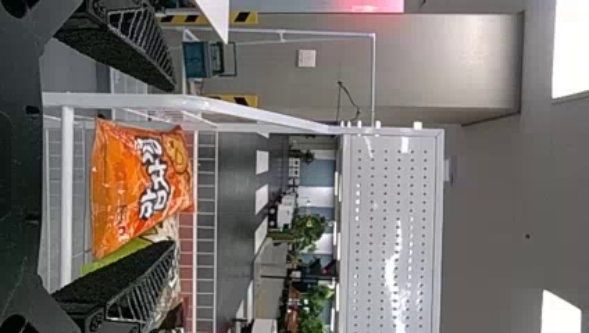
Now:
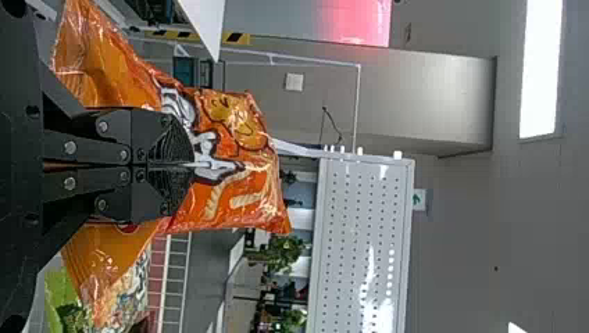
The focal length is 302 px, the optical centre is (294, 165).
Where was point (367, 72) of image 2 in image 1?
[382, 41]
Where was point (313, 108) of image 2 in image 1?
[328, 84]
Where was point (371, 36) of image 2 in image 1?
[384, 2]
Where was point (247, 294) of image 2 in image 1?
[275, 273]
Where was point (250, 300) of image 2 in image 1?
[278, 278]
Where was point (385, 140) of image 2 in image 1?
[403, 112]
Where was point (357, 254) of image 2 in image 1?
[387, 231]
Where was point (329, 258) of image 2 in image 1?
[358, 237]
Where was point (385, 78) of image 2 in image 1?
[402, 46]
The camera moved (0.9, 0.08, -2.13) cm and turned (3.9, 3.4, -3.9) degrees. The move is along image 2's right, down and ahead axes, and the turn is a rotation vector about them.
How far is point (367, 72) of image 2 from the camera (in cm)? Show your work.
Same point in image 1: (382, 41)
Lens distortion: small
Corrected for the turn = (382, 41) rotated by (-3.9, -3.4, 3.9) degrees = (368, 71)
Parallax in x = 368 − 367 = 1 px, too small to triangulate
Depth ≈ 224.8 cm
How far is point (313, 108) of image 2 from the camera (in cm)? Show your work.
Same point in image 1: (328, 84)
Lens distortion: small
Corrected for the turn = (328, 84) rotated by (-3.9, -3.4, 3.9) degrees = (314, 108)
Parallax in x = 314 − 313 = 1 px, too small to triangulate
Depth ≈ 223.3 cm
